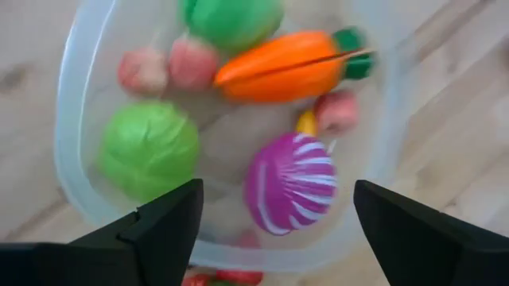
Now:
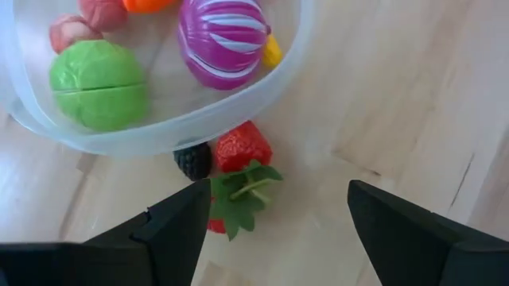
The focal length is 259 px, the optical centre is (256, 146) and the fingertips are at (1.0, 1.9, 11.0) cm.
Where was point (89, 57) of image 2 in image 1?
[171, 145]
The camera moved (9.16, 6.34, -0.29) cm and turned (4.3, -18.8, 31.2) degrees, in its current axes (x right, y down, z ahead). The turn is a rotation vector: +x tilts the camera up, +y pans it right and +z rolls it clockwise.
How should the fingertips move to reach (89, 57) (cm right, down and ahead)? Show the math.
Match in image 1: (171, 145)
Lens distortion: small
Corrected for the turn = (171, 145) rotated by (-4.3, 18.8, -31.2) degrees = (271, 184)
Shift in x = 271 − 89 = 182 px
Pixels from centre = 271 − 256 = 15 px
Depth = (focal length × move right − pixels from centre × move ahead) / shift = (259 × 9.16 − 15 × (-0.29)) / 182 = (2372.44 − (-4.35)) / 182 = 2376.79 / 182 = 13.1 cm
Right of the camera = (x − centre x) × depth / focal length = (89 − 256) × 13.1 / 259 = -8.4 cm
Down from the camera = (y − centre y) × depth / focal length = (57 − 146) × 13.1 / 259 = -4.5 cm
From the fingertips = (right, down, depth) − fingertips = (-8.4, -4.5, 13.1) − (1.0, 1.9, 11.0) = (-9.4, -6.4, 2.1) cm
Between the fingers? no
